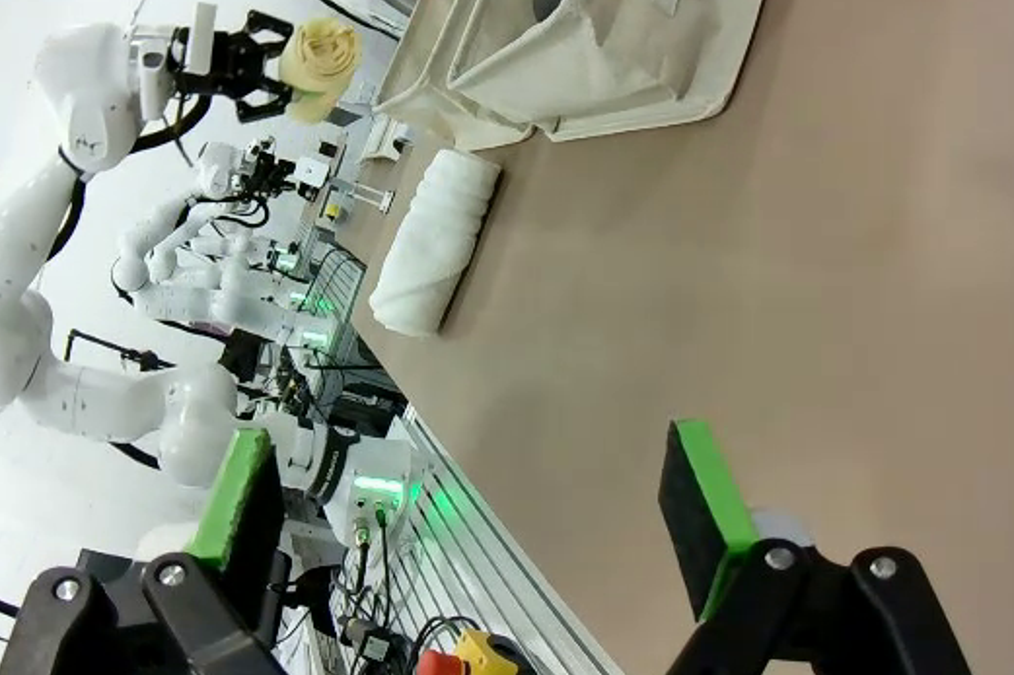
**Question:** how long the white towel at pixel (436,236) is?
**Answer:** 8.2 inches.

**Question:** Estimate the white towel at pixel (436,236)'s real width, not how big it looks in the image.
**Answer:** 3.2 inches.

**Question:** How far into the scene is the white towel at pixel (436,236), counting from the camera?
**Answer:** 29.5 inches.

